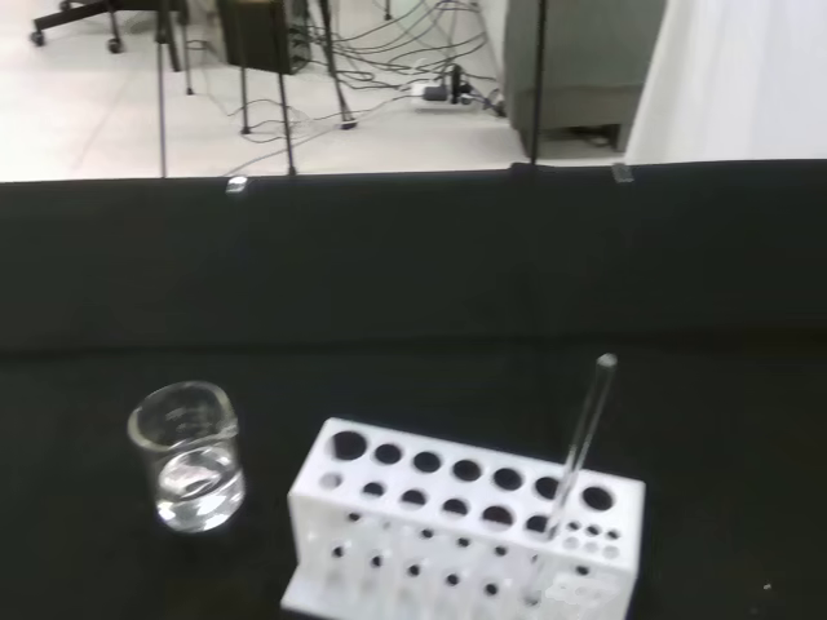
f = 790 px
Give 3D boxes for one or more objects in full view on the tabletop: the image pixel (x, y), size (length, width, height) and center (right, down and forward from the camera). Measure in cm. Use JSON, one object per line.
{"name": "glass beaker", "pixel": [185, 433], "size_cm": [7.1, 6.9, 9.5], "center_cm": [-16.8, 11.5, 60.6]}

